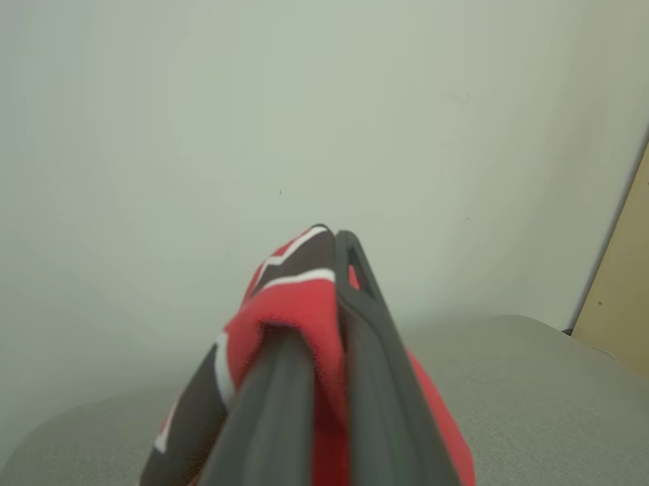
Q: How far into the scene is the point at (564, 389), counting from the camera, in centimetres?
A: The point at (564, 389) sits about 68.4cm away.
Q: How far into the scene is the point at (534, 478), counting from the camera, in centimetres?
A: The point at (534, 478) sits about 47.8cm away.
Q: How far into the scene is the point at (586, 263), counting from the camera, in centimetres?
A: The point at (586, 263) sits about 111.3cm away.
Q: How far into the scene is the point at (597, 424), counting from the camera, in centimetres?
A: The point at (597, 424) sits about 60.1cm away.
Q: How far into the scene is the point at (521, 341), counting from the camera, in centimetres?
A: The point at (521, 341) sits about 83.3cm away.
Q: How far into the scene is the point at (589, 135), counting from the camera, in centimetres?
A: The point at (589, 135) sits about 99.4cm away.
